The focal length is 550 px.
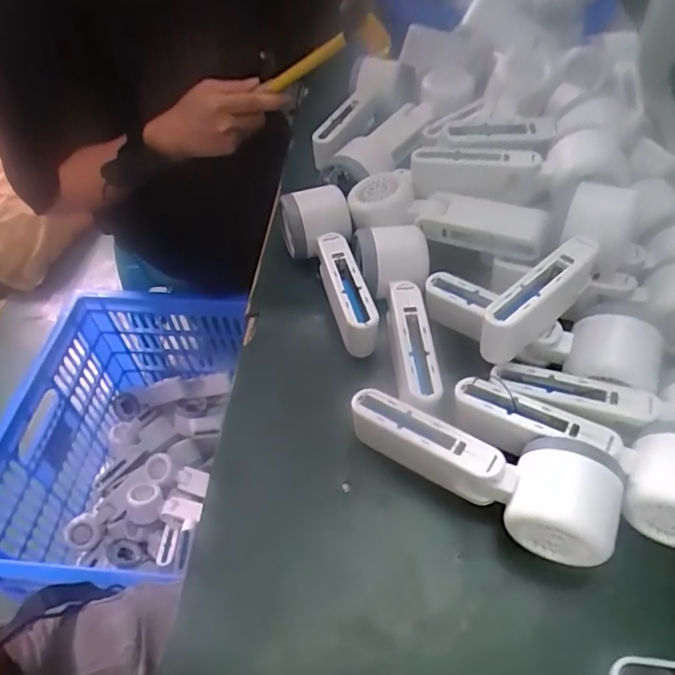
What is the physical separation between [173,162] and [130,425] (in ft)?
1.837

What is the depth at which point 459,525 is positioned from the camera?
34.6 centimetres

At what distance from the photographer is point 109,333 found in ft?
3.100

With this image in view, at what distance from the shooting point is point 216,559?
1.115 ft

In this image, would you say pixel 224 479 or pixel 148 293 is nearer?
pixel 224 479

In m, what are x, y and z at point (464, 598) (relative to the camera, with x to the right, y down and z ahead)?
(0.074, 0.151, 0.317)

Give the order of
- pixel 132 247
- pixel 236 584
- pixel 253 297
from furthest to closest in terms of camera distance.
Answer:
pixel 132 247
pixel 253 297
pixel 236 584

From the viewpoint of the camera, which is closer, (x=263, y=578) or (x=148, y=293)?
(x=263, y=578)

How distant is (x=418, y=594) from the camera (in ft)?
1.051

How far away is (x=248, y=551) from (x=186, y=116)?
0.409m

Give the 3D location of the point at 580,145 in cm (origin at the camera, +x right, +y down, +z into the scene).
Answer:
(19.0, -15.0, 42.9)

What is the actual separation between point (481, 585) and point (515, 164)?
31.2 centimetres

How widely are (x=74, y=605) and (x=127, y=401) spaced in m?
0.580

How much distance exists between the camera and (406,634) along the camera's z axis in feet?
1.012

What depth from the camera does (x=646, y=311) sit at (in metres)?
0.385

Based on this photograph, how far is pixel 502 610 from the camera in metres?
0.312

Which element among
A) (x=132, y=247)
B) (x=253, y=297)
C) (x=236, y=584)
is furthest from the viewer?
(x=132, y=247)

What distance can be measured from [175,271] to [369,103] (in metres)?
0.447

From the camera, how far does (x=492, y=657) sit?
0.296 meters

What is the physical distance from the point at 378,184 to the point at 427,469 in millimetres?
247

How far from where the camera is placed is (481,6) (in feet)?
1.876

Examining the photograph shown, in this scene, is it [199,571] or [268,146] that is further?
[268,146]

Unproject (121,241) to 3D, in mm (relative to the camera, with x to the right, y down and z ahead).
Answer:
(-321, -144, 815)
